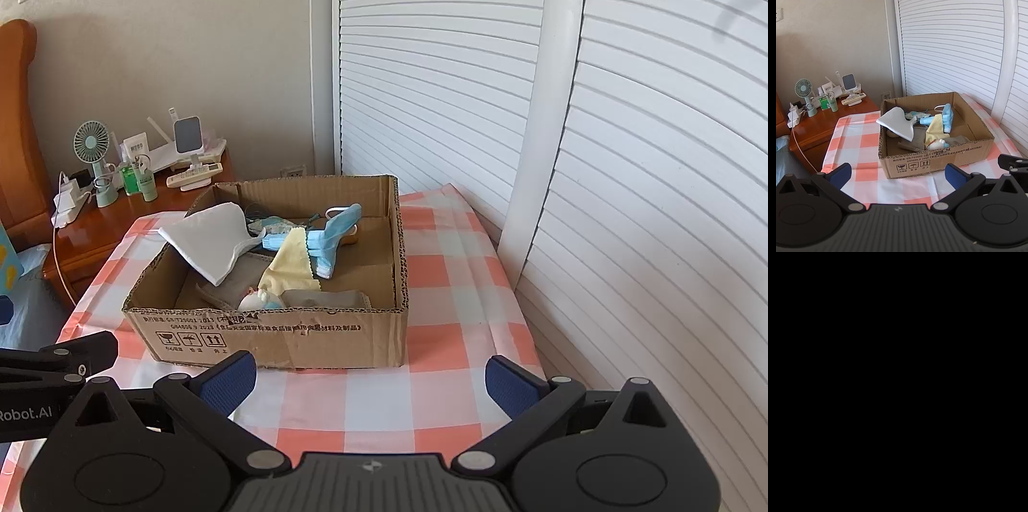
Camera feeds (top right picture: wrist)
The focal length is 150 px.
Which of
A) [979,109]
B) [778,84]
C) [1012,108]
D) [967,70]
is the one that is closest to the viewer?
[1012,108]

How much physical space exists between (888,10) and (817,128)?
2.787 ft

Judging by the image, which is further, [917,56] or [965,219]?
[917,56]

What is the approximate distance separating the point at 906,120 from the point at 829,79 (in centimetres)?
63.5

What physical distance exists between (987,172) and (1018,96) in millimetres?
269

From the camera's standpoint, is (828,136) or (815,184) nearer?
(815,184)

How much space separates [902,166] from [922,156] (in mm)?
46

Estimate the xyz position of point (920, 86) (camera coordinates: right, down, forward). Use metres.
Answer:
(0.116, -0.251, 0.898)

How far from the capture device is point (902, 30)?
790 millimetres

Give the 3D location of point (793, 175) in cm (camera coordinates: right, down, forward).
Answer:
(-7.4, 3.3, 7.4)

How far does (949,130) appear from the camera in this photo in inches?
14.62

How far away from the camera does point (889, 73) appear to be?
101.9cm

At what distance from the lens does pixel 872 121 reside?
1.576 feet

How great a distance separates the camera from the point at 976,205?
5.3 cm

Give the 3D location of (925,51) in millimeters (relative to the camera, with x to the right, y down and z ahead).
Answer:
(131, -410, 710)

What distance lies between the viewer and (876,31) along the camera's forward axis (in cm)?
80.1

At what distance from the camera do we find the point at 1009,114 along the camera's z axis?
0.394 m

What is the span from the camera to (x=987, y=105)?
507 millimetres

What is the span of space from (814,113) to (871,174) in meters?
0.565

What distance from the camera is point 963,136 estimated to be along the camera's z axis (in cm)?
35.4

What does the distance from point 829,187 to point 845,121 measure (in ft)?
1.515

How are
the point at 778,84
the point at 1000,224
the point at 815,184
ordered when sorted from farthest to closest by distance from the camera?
the point at 778,84
the point at 815,184
the point at 1000,224

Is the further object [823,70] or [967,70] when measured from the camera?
[823,70]
